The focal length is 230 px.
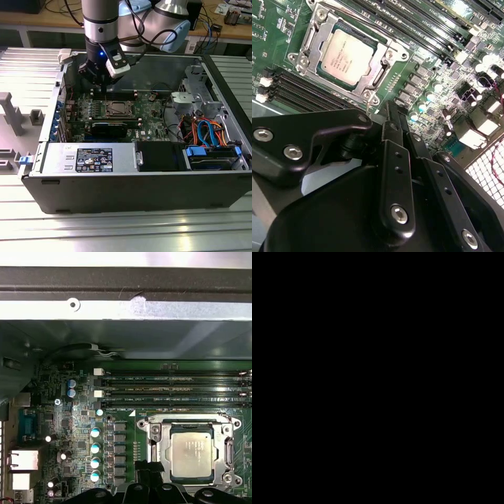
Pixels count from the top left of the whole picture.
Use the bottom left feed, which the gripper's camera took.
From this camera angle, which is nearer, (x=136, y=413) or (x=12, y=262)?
(x=12, y=262)

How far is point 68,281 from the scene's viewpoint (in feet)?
0.269

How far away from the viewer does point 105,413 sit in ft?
0.746

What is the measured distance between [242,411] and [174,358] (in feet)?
0.287

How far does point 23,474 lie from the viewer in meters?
0.197

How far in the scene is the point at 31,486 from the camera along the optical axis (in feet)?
0.654

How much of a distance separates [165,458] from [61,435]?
4.01 inches

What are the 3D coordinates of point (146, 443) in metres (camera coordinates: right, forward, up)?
(0.020, 0.224, -0.064)

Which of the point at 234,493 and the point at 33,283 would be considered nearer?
the point at 33,283

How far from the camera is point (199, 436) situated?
21.6 cm

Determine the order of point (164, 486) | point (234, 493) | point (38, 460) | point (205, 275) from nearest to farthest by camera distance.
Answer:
point (205, 275)
point (164, 486)
point (38, 460)
point (234, 493)

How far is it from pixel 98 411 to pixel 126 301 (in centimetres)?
15.2

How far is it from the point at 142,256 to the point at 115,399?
15.9 cm

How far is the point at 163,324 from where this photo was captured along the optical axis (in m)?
0.131

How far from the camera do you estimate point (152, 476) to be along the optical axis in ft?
0.412

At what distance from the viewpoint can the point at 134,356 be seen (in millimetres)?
227

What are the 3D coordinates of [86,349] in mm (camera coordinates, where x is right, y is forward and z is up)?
(-31, 183, 23)

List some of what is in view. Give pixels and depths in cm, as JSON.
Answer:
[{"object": "cpu", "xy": [191, 454], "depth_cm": 21.6}]
